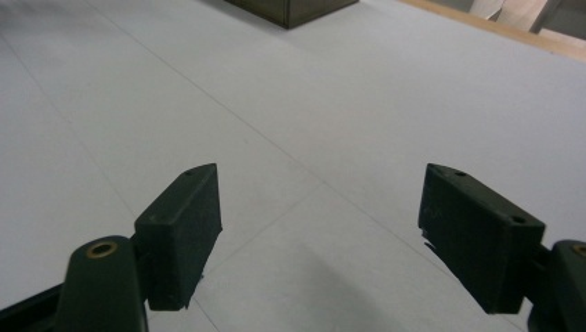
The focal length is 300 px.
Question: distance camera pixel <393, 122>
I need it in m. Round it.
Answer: 0.22

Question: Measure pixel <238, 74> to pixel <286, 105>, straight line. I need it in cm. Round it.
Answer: 6

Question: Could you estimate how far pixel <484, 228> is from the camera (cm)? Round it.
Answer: 7

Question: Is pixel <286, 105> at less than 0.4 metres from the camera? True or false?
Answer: True.

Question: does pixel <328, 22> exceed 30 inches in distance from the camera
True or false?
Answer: False.

